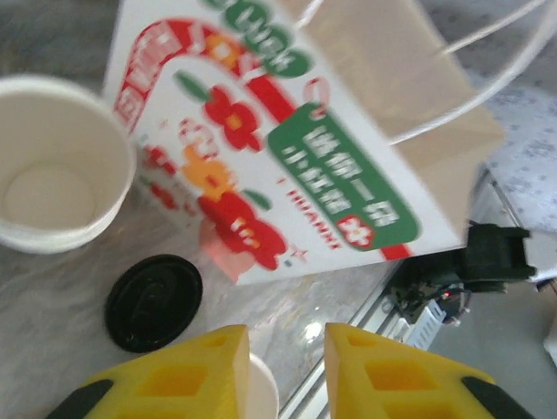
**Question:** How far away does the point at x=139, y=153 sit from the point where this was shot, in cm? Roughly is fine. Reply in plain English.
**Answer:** Looking through the camera, the point at x=139, y=153 is about 32 centimeters away.

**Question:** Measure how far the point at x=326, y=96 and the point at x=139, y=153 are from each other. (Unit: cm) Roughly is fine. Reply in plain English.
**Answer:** From the point at x=326, y=96 to the point at x=139, y=153 it is 21 centimeters.

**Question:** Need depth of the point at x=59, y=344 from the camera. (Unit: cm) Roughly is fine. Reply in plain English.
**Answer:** The depth of the point at x=59, y=344 is 31 centimeters.

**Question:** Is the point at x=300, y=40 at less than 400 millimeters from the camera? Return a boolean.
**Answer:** true

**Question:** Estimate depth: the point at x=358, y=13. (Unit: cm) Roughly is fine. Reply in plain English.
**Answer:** The point at x=358, y=13 sits 24 centimeters from the camera.

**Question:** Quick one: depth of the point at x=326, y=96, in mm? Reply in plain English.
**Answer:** From where the picture was taken, the point at x=326, y=96 is about 169 millimeters away.

